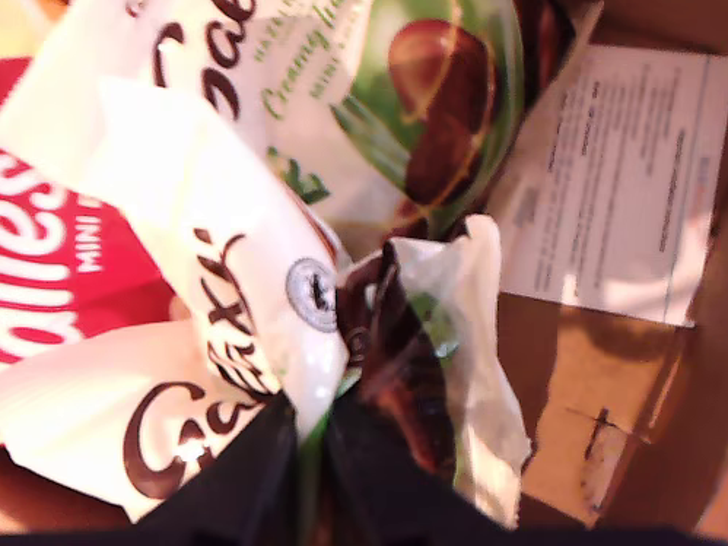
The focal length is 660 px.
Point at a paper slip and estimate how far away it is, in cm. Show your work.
Position in the image: (613, 221)
Edges: (596, 308), (643, 50)
Span in pixels = sqrt((643 - 596)^2 + (308 - 50)^2) = 262 px
True span ≈ 8.0 cm
Distance = focal length * true span / span in pixels = 660 * 8.0 / 262 = 20.2 cm
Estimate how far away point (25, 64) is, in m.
0.163
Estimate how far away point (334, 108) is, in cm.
17.2
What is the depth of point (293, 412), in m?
0.117
